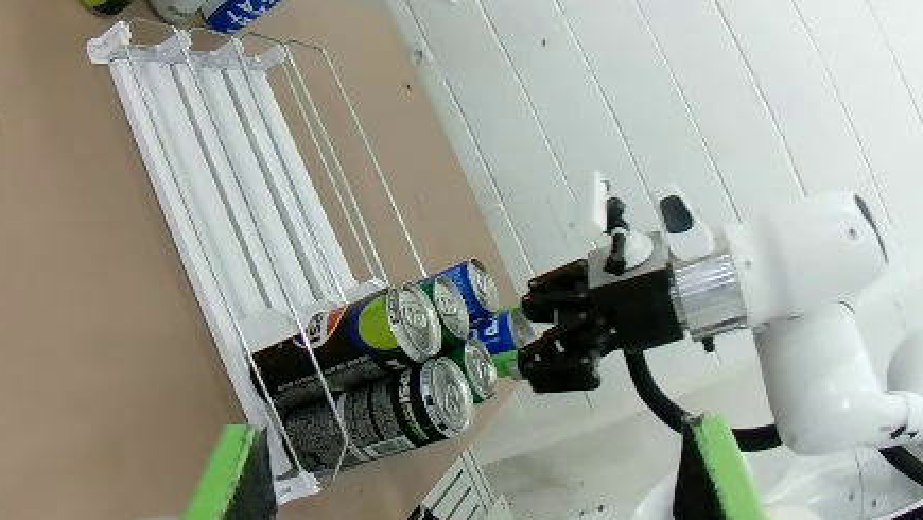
If you covered the left half of this photo with your hand, would most of the rack near column 274, row 245 still be visible?

no

A card covers exactly one half of the image, right or left. Which half must it be if the part of the rack near column 274, row 245 is showing?

right

